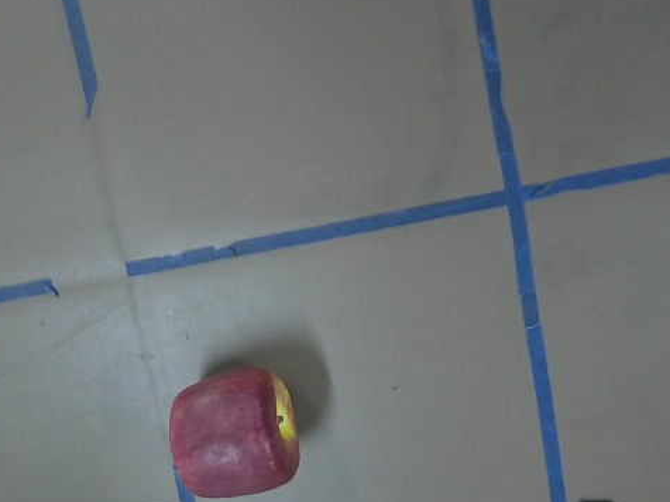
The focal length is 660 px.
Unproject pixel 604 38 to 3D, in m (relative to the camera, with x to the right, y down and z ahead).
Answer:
(0.158, -0.124, 0.393)

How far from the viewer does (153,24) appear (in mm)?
403

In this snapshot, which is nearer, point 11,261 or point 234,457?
point 234,457

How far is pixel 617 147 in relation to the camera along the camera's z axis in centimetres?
40.0

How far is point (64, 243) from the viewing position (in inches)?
16.59

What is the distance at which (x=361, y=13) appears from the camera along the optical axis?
15.64 inches

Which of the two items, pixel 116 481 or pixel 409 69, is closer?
pixel 409 69

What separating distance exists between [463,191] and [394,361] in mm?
117

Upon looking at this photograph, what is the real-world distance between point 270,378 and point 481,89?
0.21 meters

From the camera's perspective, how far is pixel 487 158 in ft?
1.33

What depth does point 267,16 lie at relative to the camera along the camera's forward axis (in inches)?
15.73

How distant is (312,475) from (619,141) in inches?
11.32

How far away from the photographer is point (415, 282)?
415mm

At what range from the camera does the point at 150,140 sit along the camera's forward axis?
411 mm

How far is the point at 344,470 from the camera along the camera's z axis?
433mm

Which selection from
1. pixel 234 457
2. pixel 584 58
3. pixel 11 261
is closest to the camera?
pixel 234 457

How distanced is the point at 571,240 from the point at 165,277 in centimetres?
25.7

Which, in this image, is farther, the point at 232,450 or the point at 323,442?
the point at 323,442

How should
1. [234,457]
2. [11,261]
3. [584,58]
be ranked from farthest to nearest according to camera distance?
[11,261]
[584,58]
[234,457]

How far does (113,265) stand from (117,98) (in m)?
0.10

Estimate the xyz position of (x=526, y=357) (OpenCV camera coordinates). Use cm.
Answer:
(12.2, 6.8, 41.8)

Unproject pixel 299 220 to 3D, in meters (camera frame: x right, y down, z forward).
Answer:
(-0.022, -0.019, 0.413)

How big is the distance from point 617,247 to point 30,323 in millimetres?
379
